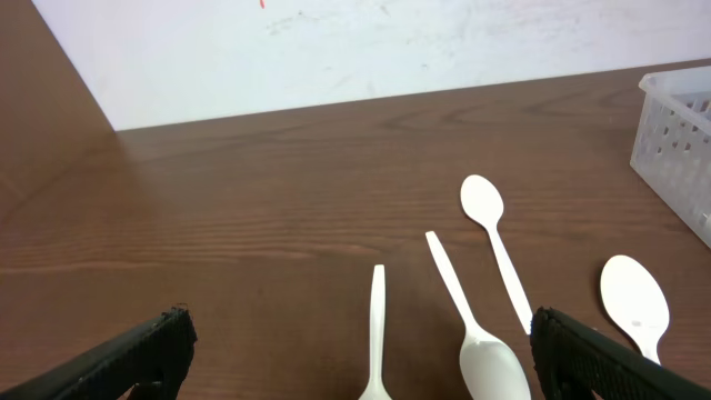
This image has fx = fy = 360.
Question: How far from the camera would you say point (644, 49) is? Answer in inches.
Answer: The depth is 20.3 inches.

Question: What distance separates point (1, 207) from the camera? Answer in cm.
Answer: Approximately 47.4 centimetres.

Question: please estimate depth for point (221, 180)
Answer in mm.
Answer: It's roughly 468 millimetres from the lens.

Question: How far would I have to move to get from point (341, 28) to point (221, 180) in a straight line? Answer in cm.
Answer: Looks like 27.4 centimetres.

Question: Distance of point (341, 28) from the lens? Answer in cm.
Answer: 51.6 centimetres, roughly.

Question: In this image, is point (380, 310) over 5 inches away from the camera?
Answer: Yes.

